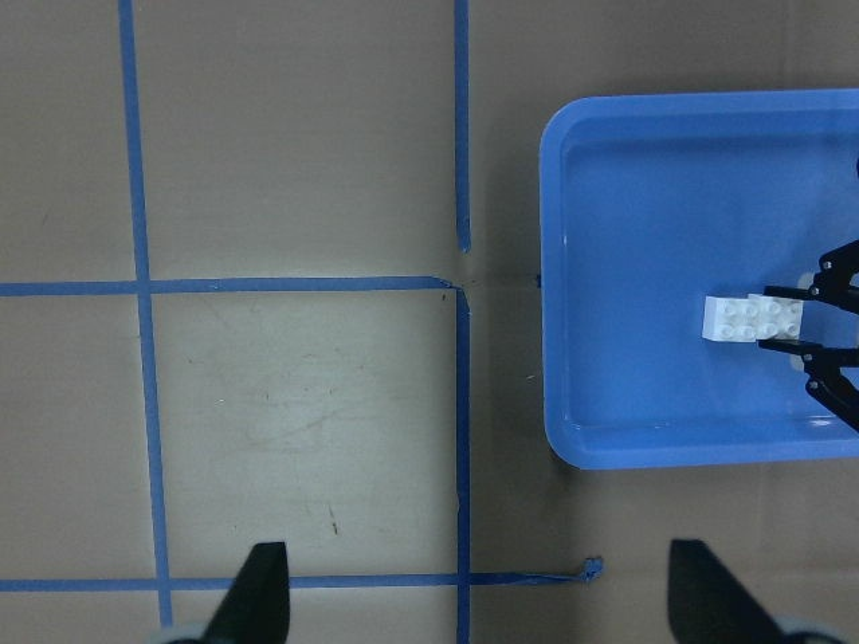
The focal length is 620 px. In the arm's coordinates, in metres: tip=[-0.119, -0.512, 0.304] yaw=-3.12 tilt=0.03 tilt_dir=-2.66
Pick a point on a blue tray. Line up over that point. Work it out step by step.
Blue tray: at (681, 197)
Where the gripper would land: (443, 357)
Offset right in the picture ≈ 0.180 m
Offset up in the picture ≈ 0.116 m
Picture right, in the arm's axes = (cos(yaw), sin(yaw)) = (cos(-3.12), sin(-3.12)) = (-1.000, -0.022)
Picture up, in the arm's axes = (-sin(yaw), cos(yaw)) = (0.022, -1.000)
Move = offset right · picture right + offset up · picture up = 0.180 · (-1.000, -0.022) + 0.116 · (0.022, -1.000) = (-0.177, -0.120) m
Goal = tip + move = (-0.119, -0.512) + (-0.177, -0.120) = (-0.296, -0.632) m
Distance to move = √((-0.177)² + (-0.120)²) = 0.214 m
Lined up to begin with (within 0.02 m)? 0.214 ≥ 0.02, so no
